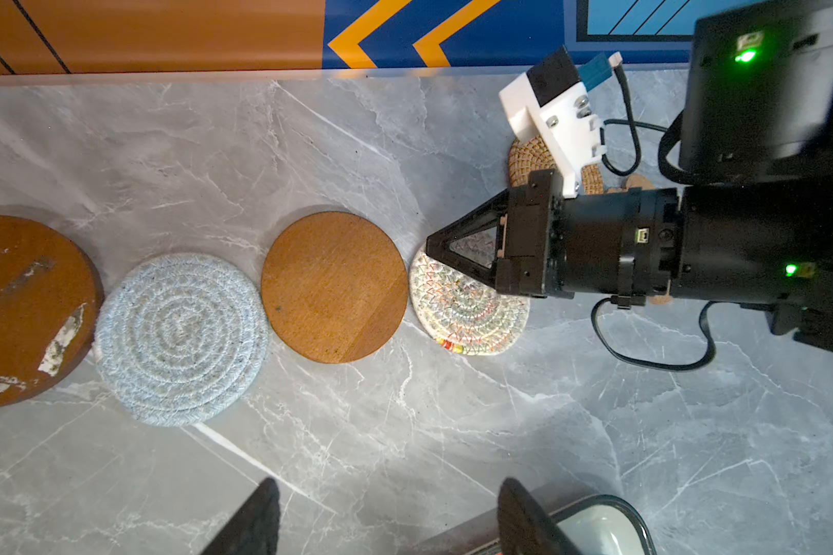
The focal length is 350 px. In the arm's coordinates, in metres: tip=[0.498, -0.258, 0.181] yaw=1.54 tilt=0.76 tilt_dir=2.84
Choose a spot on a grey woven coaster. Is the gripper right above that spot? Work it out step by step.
Grey woven coaster: pixel (181, 337)
Where the gripper would land: (331, 441)
Gap right in the picture ≈ -0.101 m
Gap up in the picture ≈ 0.065 m
Picture right, in the arm's axes = (cos(yaw), sin(yaw)) = (cos(1.54), sin(1.54)) = (0.031, 1.000)
Picture up, in the arm's axes = (-sin(yaw), cos(yaw)) = (-1.000, 0.031)
Move = gap right × picture right + gap up × picture up = -0.101 × (0.031, 1.000) + 0.065 × (-1.000, 0.031) = (-0.068, -0.099) m
New position = tip + move = (0.498, -0.258) + (-0.068, -0.099) = (0.430, -0.357) m
Length of the move = √((-0.068)² + (-0.099)²) = 0.120 m
Lined up (within 0.02 m)? 0.120 ≥ 0.02, so no
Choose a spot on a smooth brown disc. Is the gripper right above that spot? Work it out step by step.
Smooth brown disc: pixel (332, 271)
Where the gripper would land: (331, 441)
Gap right in the picture ≈ -0.005 m
Gap up in the picture ≈ 0.114 m
Picture right, in the arm's axes = (cos(yaw), sin(yaw)) = (cos(1.54), sin(1.54)) = (0.031, 1.000)
Picture up, in the arm's axes = (-sin(yaw), cos(yaw)) = (-1.000, 0.031)
Move = gap right × picture right + gap up × picture up = -0.005 × (0.031, 1.000) + 0.114 × (-1.000, 0.031) = (-0.114, -0.001) m
New position = tip + move = (0.498, -0.258) + (-0.114, -0.001) = (0.384, -0.259) m
Length of the move = √((-0.114)² + (-0.001)²) = 0.114 m
Lined up (within 0.02 m)? 0.114 ≥ 0.02, so no
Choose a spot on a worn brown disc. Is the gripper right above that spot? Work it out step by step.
Worn brown disc: pixel (6, 294)
Where the gripper would land: (331, 441)
Gap right in the picture ≈ -0.198 m
Gap up in the picture ≈ 0.085 m
Picture right, in the arm's axes = (cos(yaw), sin(yaw)) = (cos(1.54), sin(1.54)) = (0.031, 1.000)
Picture up, in the arm's axes = (-sin(yaw), cos(yaw)) = (-1.000, 0.031)
Move = gap right × picture right + gap up × picture up = -0.198 × (0.031, 1.000) + 0.085 × (-1.000, 0.031) = (-0.091, -0.195) m
New position = tip + move = (0.498, -0.258) + (-0.091, -0.195) = (0.407, -0.453) m
Length of the move = √((-0.091)² + (-0.195)²) = 0.215 m
Lined up (within 0.02 m)? 0.215 ≥ 0.02, so no
